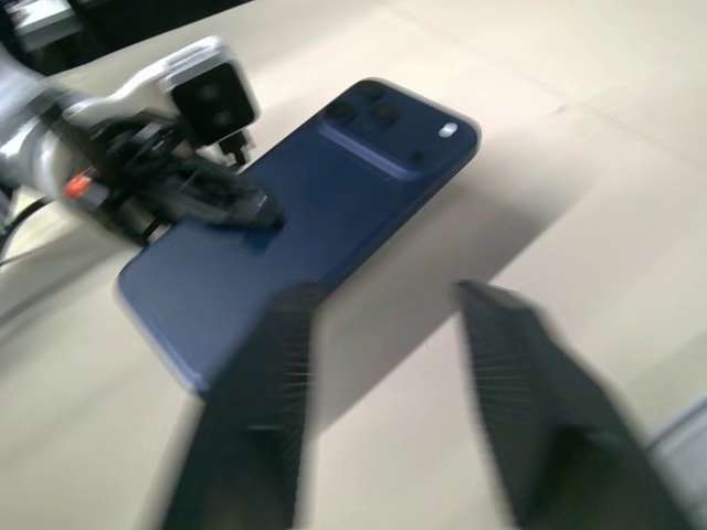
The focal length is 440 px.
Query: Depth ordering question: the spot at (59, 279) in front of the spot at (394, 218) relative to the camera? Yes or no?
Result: no
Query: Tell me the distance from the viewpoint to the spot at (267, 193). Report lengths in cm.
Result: 19 cm
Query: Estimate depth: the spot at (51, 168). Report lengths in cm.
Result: 20 cm
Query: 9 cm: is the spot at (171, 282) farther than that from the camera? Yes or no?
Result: yes
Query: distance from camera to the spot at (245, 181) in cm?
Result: 19 cm
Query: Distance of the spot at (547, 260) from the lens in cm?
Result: 20 cm
